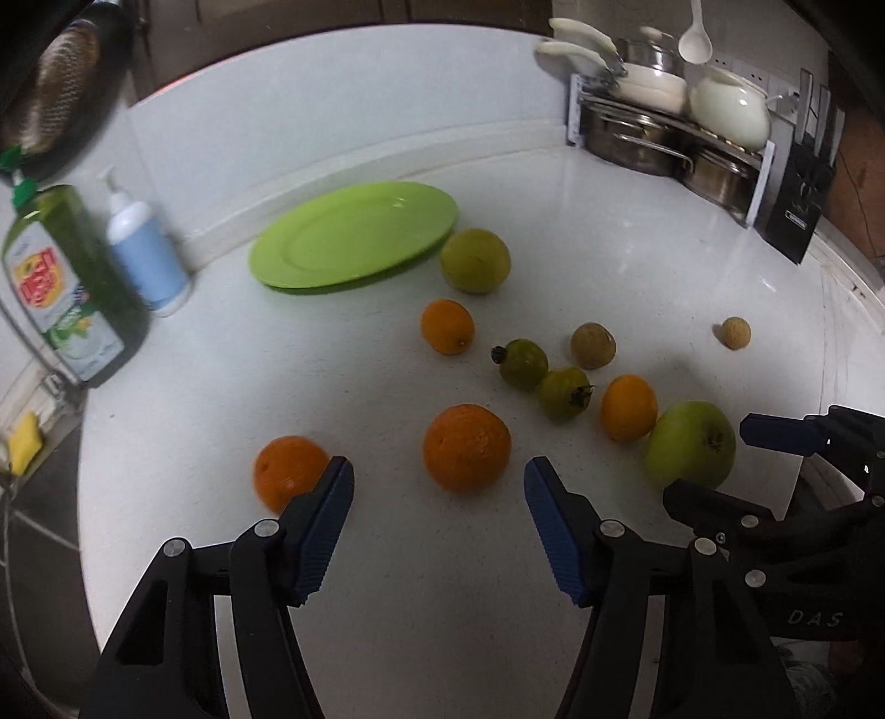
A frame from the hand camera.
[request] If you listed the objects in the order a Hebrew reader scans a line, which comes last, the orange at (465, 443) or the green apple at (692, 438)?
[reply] The orange
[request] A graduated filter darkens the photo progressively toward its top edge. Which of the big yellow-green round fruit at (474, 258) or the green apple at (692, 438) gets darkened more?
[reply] The big yellow-green round fruit
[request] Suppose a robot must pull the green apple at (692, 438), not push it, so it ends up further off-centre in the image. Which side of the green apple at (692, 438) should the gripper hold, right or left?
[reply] Right
